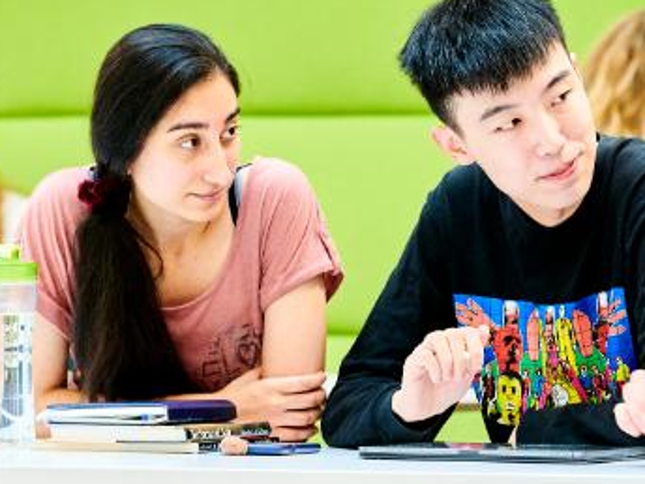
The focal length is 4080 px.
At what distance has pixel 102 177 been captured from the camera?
4640 millimetres

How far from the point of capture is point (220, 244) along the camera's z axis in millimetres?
4703

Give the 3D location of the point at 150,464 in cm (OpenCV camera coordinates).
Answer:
(-14, 18, 338)

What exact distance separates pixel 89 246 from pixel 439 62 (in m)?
0.50

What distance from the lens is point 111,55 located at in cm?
461

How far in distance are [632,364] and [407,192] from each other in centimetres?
408

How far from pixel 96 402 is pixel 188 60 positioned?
441mm

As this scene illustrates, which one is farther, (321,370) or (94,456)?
(321,370)

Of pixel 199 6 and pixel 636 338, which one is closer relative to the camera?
pixel 636 338

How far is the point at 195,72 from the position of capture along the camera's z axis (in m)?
4.55

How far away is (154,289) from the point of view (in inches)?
180

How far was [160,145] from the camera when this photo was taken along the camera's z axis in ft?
14.9

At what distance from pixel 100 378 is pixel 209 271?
9.8 inches

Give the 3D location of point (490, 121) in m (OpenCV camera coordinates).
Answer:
(0.17, -0.13, 4.22)

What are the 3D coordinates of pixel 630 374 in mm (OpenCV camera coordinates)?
(310, 133, 4099)

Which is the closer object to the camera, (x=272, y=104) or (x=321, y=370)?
(x=321, y=370)

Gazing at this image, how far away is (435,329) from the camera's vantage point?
4.45 meters

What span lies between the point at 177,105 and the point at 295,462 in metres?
1.17

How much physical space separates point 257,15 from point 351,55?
213mm

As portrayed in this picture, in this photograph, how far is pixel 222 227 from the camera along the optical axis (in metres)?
4.72

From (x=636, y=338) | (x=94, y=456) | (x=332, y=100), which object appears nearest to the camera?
(x=94, y=456)

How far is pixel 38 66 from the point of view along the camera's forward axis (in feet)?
28.0

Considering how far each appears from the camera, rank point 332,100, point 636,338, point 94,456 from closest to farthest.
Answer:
point 94,456 < point 636,338 < point 332,100
